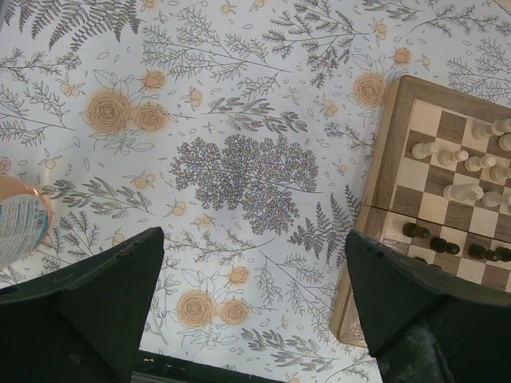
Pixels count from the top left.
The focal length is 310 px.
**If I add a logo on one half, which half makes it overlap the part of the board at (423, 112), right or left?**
Right.

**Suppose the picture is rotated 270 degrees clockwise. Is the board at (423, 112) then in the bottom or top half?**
Top.

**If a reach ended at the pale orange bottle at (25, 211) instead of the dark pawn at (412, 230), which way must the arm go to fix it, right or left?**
Right.

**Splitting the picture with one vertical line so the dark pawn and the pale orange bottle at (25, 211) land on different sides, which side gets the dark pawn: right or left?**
Right.

